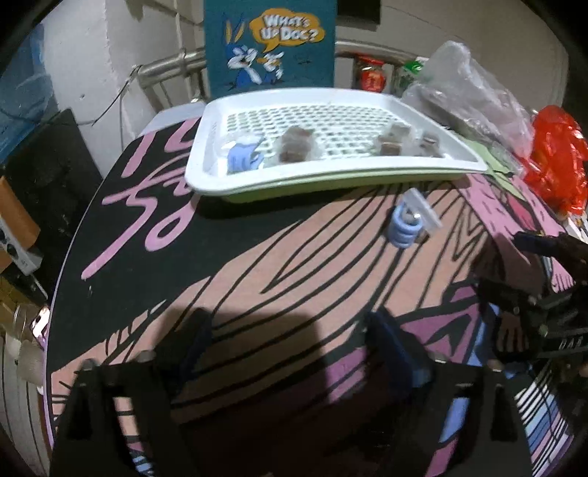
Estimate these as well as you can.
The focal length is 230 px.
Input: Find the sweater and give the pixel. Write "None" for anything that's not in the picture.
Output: None
Input: Is pixel (345, 248) further back in the scene than the white slotted tray @ (206, 147)? Write "None" for anything that's not in the picture.
Output: no
